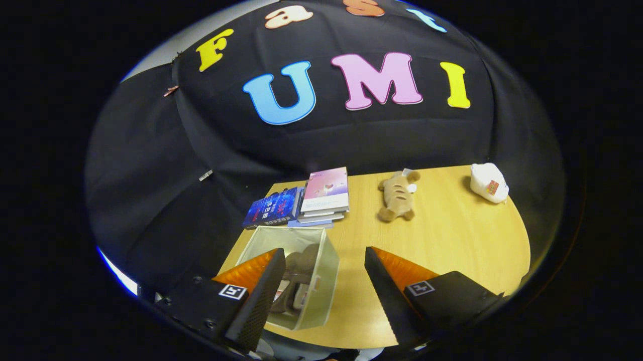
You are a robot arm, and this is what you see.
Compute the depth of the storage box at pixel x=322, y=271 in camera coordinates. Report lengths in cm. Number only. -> 29.5
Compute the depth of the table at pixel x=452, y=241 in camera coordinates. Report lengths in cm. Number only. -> 35.7
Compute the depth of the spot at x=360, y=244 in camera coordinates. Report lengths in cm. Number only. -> 47.0
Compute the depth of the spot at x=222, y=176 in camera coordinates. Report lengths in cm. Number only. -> 90.4
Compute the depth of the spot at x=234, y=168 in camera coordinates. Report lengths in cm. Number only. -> 90.4
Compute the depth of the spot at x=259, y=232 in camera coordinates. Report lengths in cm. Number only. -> 40.1
